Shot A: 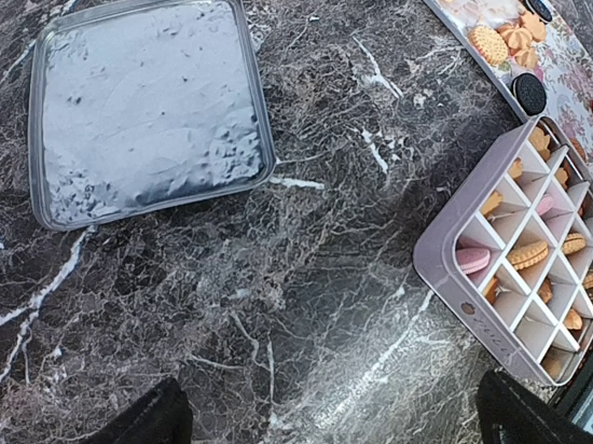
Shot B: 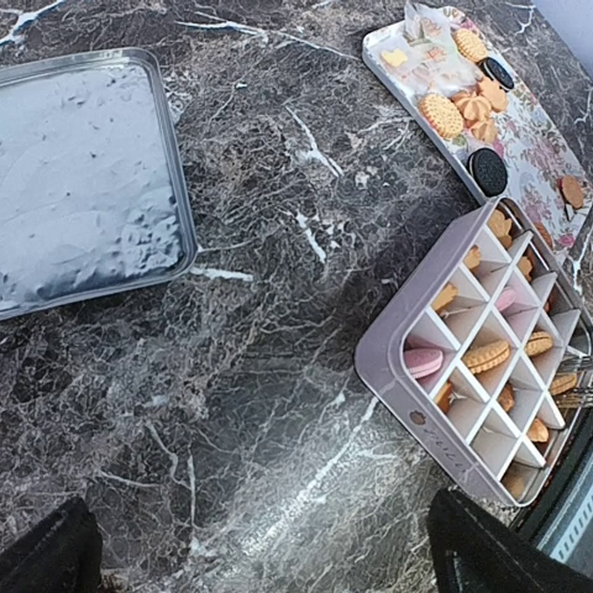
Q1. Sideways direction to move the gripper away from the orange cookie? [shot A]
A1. Left.

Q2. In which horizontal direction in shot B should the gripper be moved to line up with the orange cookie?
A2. Right.

